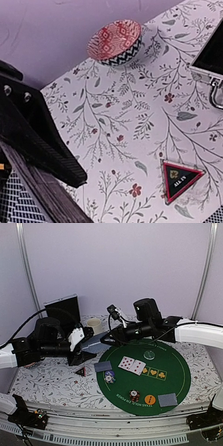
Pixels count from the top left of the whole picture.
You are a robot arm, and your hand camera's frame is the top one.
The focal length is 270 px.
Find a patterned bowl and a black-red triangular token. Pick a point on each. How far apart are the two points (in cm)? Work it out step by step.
Patterned bowl: pixel (114, 43), depth ≈ 56.4 cm
Black-red triangular token: pixel (183, 179), depth ≈ 34.9 cm
Difference in the image plane ≈ 25.3 cm
Depth difference = 56.4 − 34.9 = 21.5 cm
Distance = √(difference in the image plane² + depth difference²) = √(25.3² + 21.5²) = 33.2 cm
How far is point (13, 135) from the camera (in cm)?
12.0
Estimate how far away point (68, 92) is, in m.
0.57
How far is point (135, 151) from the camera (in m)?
0.41
